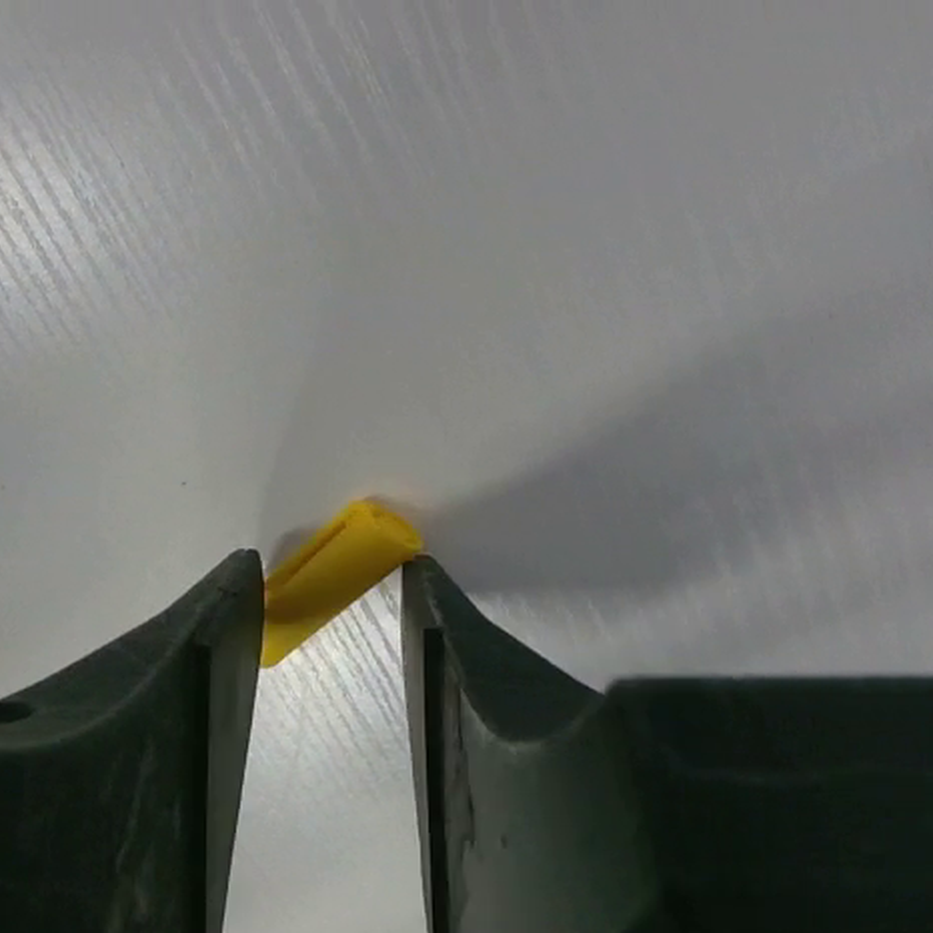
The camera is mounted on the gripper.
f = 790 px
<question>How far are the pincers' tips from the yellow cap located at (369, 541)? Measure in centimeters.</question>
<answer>0.8 cm</answer>
